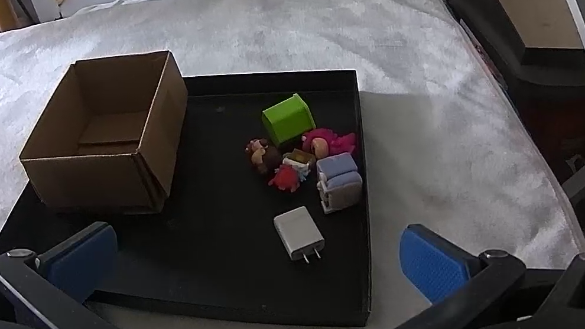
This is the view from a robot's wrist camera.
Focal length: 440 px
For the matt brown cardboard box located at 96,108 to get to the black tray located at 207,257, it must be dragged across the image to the right.
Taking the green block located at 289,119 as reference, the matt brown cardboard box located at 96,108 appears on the left side in the photo.
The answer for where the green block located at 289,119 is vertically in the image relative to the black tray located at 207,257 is up.
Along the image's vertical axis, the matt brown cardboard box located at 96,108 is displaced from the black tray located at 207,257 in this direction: up.
